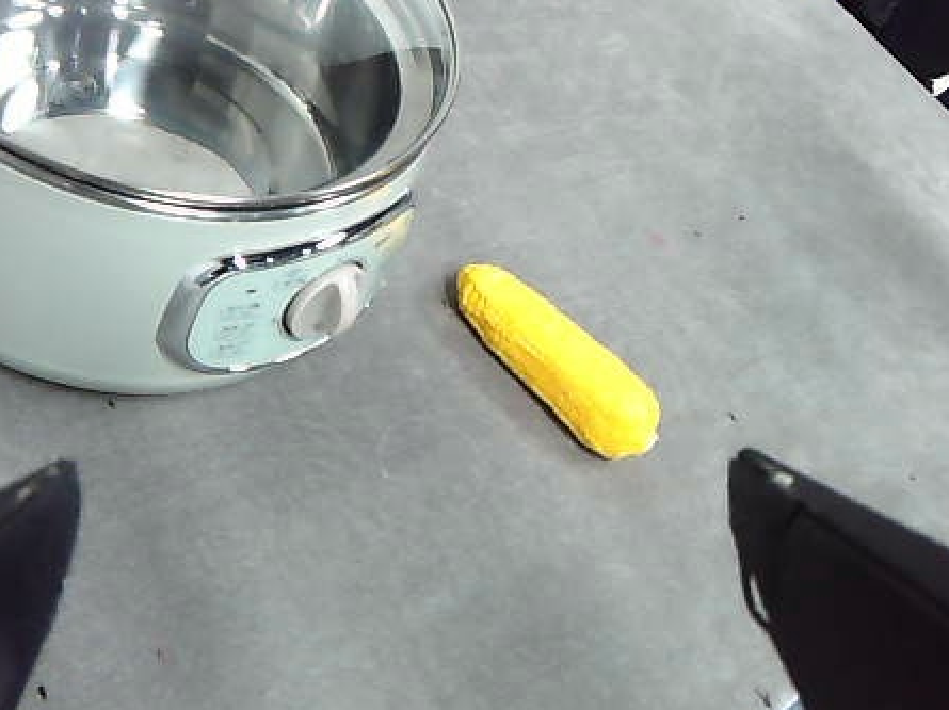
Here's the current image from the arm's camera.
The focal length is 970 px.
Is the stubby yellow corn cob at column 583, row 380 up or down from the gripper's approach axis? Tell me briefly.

Move the gripper down.

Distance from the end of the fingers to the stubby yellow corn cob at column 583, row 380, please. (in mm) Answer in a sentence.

The separation between the fingertips and the stubby yellow corn cob at column 583, row 380 measures 370 millimetres.

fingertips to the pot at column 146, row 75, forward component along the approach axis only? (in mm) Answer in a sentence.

Moving straight along its axis, the tool tip reaches the level of the pot at column 146, row 75 after 398 millimetres.

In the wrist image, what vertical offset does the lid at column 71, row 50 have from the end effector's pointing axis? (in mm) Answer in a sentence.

In the eye-in-hand camera, the up/down gap between the gripper's aim and the lid at column 71, row 50 is 16 millimetres up.

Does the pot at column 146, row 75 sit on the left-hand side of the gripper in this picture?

Yes.

